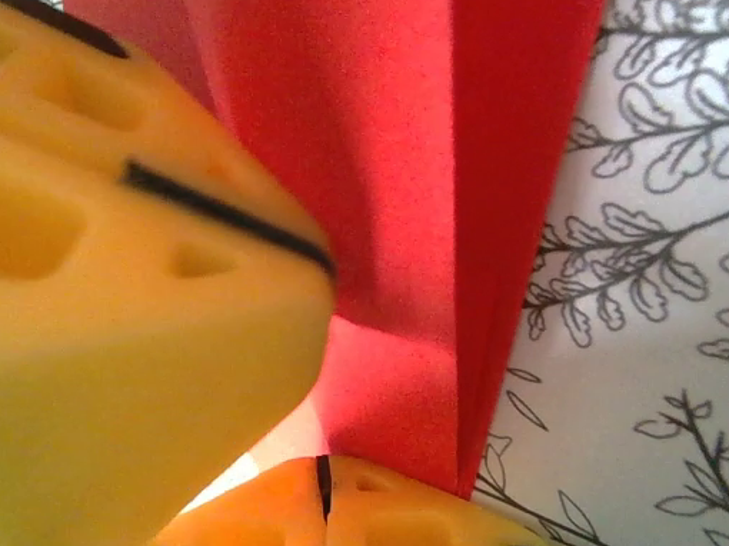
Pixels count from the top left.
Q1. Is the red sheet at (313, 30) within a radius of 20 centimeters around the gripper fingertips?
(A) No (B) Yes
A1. B

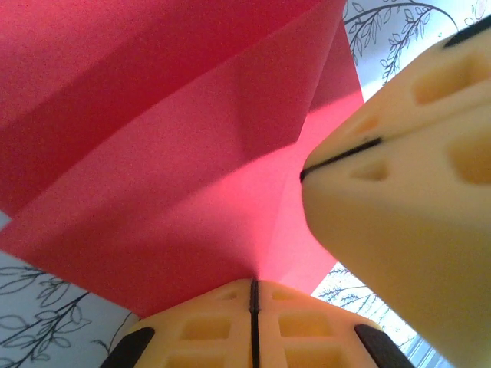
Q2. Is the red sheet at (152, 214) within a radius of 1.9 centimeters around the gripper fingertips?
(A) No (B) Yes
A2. A

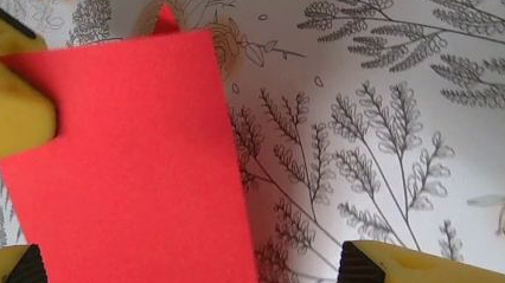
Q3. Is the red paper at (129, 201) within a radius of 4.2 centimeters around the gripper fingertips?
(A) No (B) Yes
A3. A

